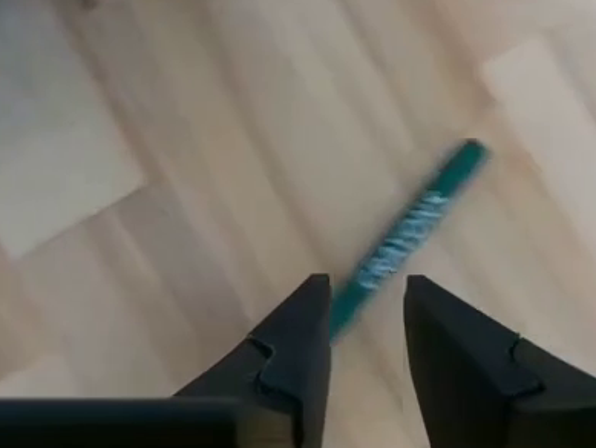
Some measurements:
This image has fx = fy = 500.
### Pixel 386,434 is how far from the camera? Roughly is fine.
13 cm.

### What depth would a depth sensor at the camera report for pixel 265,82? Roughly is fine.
14 cm.

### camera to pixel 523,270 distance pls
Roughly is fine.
13 cm.

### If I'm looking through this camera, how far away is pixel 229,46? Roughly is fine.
14 cm.

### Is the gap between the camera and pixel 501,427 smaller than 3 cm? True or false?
False.

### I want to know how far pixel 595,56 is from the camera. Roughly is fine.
14 cm.

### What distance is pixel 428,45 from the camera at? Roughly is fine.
14 cm.

